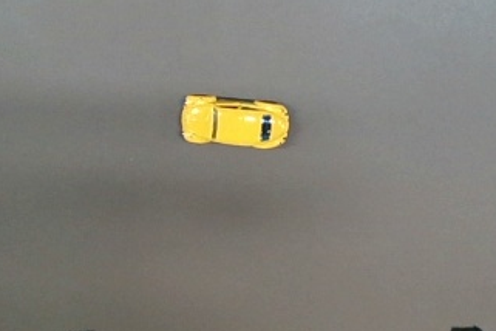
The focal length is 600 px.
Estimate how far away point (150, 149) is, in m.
0.62
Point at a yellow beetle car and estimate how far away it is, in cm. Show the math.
Location: (255, 124)
Edge pixels: (181, 117), (287, 125)
Apparent span = sqrt((287 - 181)^2 + (125 - 117)^2) = 106 px
Real span ≈ 10.4 cm
Distance from the camera = focal length * real span / apparent span = 600 * 10.4 / 106 = 58.9 cm
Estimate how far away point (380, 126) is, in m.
0.60
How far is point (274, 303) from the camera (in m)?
0.64
